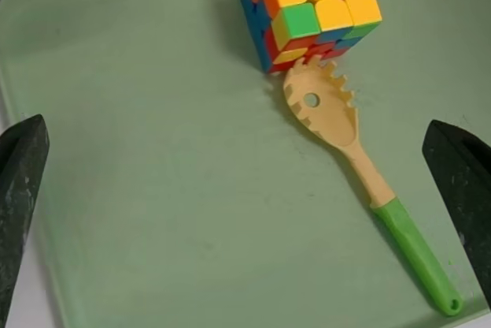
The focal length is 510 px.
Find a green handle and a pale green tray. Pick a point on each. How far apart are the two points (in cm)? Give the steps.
Green handle: pixel (390, 213), depth ≈ 29.7 cm
Pale green tray: pixel (233, 285), depth ≈ 29.0 cm
Difference in the image plane ≈ 10.1 cm
Depth difference = 29.7 - 29.0 = 0.7 cm
Total distance = √(difference in the image plane² + depth difference²) = √(10.1² + 0.7²) = 10.1 cm
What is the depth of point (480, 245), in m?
0.101
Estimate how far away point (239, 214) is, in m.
0.299
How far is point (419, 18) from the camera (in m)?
0.341
